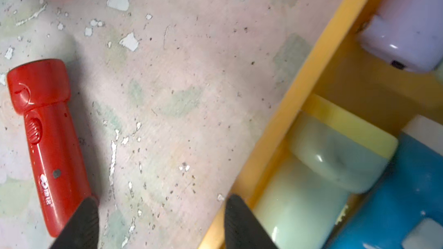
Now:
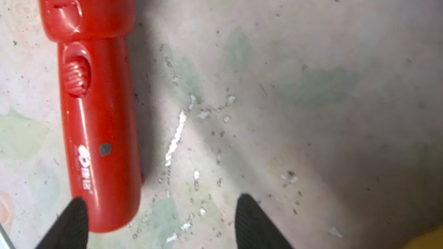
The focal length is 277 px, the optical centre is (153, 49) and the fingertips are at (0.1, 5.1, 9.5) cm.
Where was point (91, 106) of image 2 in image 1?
[44, 146]
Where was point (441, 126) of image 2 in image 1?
[253, 104]
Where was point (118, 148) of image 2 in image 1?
[65, 171]
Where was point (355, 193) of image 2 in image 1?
[223, 165]
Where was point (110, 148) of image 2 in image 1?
[60, 172]
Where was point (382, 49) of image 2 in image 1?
[208, 69]
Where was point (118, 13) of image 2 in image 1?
[55, 88]
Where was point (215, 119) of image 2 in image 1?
[133, 141]
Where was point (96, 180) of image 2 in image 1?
[52, 196]
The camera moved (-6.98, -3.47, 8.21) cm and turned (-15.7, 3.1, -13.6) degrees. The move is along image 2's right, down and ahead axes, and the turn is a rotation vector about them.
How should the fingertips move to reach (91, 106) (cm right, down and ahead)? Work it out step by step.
In image 1: (44, 146)
Lens distortion: small
Without the rotation = (44, 146) rotated by (15.7, -3.1, 13.6) degrees = (21, 39)
Parallax in x = 21 - 91 = -70 px
Pixels from centre = 21 - 153 = -132 px
Depth = (focal length · move right - pixels from centre · move ahead) / parallax = (277 · (-6.98) - (-132) · 8.21) / (-70) = (-1933.46 - (-1083.72)) / (-70) = -849.74 / (-70) = 12.1 cm
Right of the camera ≈ -2.7 cm
Down from the camera ≈ 2.3 cm
Offset = (right, down, depth) - fingertips = (-2.7, 2.3, 12.1) - (0.1, 5.1, 9.5) = (-2.8, -2.8, 2.6) cm
Would closing now pinch that exact spot? no
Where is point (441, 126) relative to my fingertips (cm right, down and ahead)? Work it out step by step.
In image 1: (253, 104)
Lens distortion: small
Without the rotation = (253, 104) rotated by (15.7, -3.1, 13.6) degrees = (228, 47)
Parallax in x = 228 - 441 = -213 px
Pixels from centre = 228 - 153 = 75 px
Depth = (focal length · move right - pixels from centre · move ahead) / parallax = (277 · (-6.98) - 75 · 8.21) / (-213) = (-1933.46 - 615.75) / (-213) = -2549.21 / (-213) = 12.0 cm
Right of the camera ≈ 12.5 cm
Down from the camera ≈ 3.1 cm
Offset = (right, down, depth) - fingertips = (12.5, 3.1, 12.0) - (0.1, 5.1, 9.5) = (12.4, -2.0, 2.5) cm
Would closing now pinch that exact spot? no
